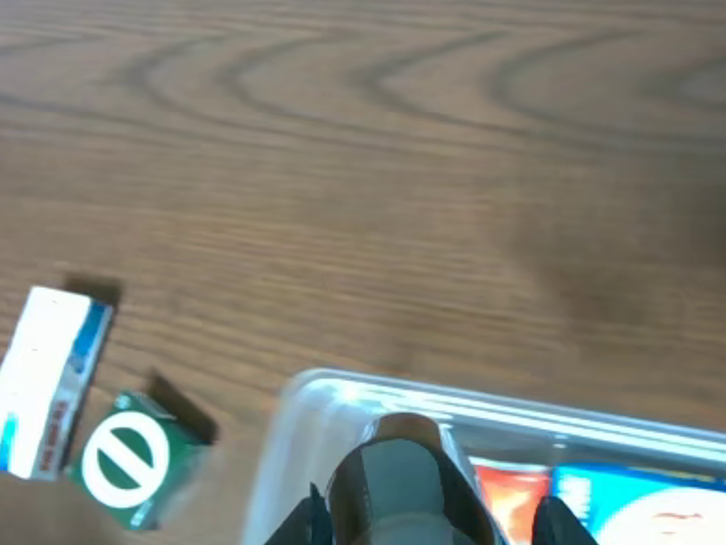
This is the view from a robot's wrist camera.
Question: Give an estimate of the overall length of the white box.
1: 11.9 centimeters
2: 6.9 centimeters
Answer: 1

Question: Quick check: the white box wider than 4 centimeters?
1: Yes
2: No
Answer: 1

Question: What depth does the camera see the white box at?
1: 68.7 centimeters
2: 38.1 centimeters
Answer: 2

